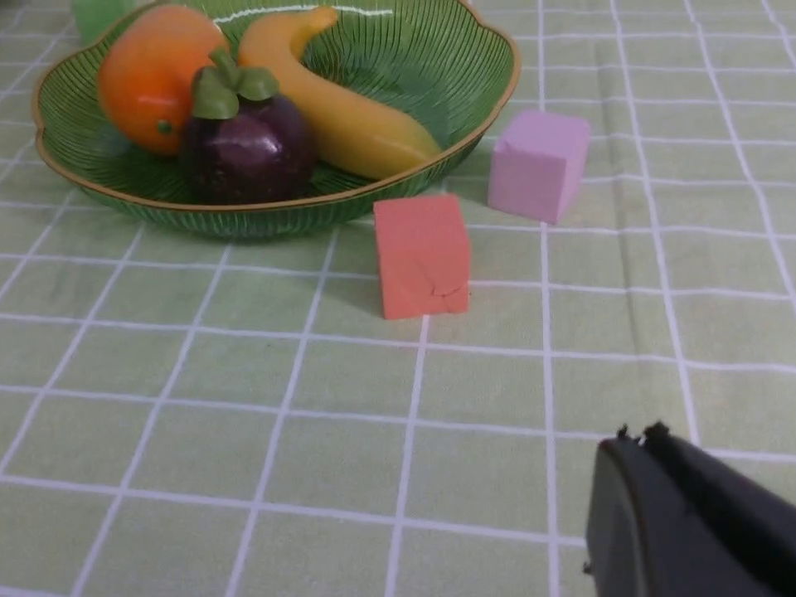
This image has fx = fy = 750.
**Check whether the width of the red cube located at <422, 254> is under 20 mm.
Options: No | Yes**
No

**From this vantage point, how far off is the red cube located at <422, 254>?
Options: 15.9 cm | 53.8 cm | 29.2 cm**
29.2 cm

